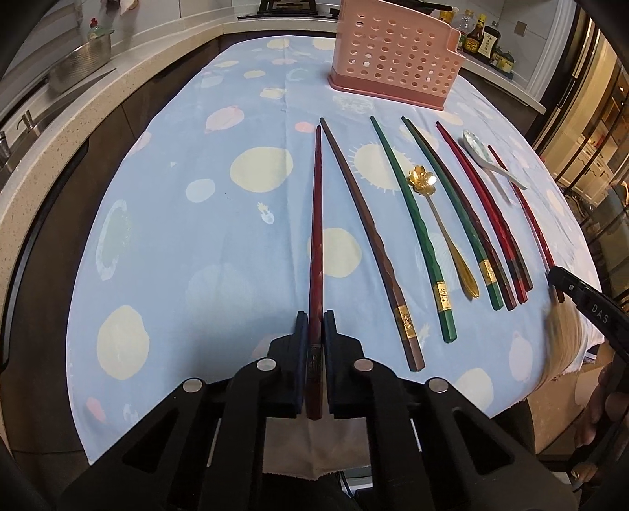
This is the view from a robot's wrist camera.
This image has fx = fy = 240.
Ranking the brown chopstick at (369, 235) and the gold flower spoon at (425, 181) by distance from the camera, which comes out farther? The gold flower spoon
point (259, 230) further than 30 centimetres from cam No
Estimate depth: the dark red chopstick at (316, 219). 16.0 centimetres
